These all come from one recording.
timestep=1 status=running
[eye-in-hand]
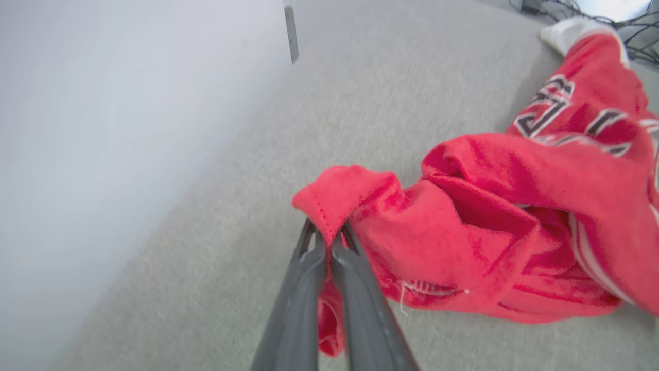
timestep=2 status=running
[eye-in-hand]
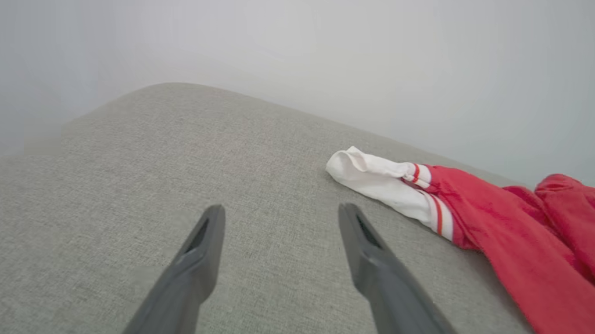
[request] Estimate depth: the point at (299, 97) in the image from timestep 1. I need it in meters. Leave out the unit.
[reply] 0.262
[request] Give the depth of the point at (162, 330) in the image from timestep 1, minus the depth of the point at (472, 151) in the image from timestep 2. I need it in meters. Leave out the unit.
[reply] -0.408
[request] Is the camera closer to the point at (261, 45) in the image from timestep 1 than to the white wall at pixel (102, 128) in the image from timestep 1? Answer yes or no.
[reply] no
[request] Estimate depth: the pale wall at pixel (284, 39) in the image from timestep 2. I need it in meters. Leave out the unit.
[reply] 0.534
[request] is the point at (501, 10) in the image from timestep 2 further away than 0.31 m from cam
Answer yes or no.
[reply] yes
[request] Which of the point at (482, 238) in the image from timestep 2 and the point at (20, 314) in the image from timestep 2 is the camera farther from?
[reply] point at (482, 238) in the image from timestep 2
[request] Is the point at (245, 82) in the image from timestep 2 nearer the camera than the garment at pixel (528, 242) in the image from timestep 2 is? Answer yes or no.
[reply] no
